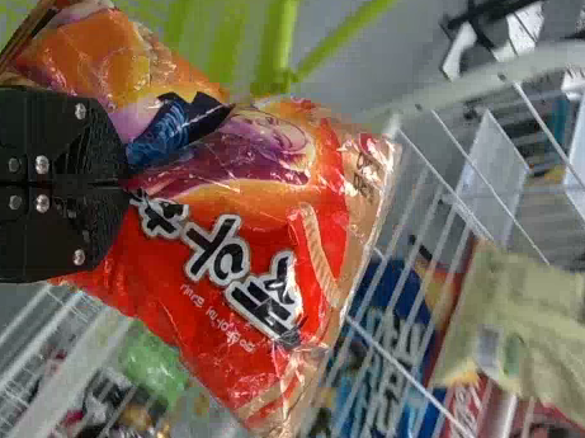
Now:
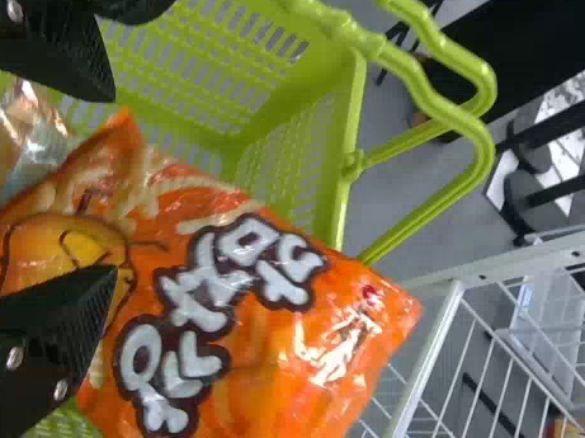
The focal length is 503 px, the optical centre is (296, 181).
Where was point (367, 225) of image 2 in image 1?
[324, 96]
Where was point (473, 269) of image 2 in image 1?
[411, 99]
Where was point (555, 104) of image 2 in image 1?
out of view
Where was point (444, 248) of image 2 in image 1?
hidden
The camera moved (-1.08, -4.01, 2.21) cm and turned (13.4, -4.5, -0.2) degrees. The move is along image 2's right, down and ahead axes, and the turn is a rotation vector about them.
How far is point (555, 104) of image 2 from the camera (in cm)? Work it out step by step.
In image 1: out of view, so can't triangulate
Depth ≈ 283.5 cm
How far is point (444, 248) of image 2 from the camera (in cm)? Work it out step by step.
In image 1: hidden, so can't triangulate
Depth ≈ 195.1 cm
